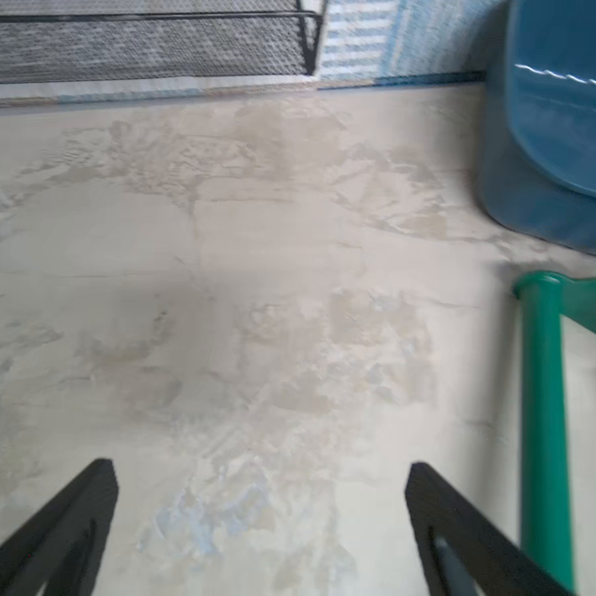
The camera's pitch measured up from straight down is 25°.
